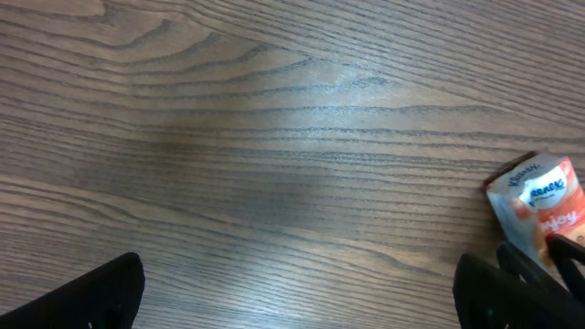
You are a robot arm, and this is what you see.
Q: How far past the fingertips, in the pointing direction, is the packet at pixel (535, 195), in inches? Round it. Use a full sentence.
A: The approach-axis offset between the TCP and the packet at pixel (535, 195) is 4 inches.
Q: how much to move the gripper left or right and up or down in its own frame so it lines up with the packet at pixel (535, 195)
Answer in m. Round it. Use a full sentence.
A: It's 0.17 metres right and 0.04 metres down in the gripper's frame.
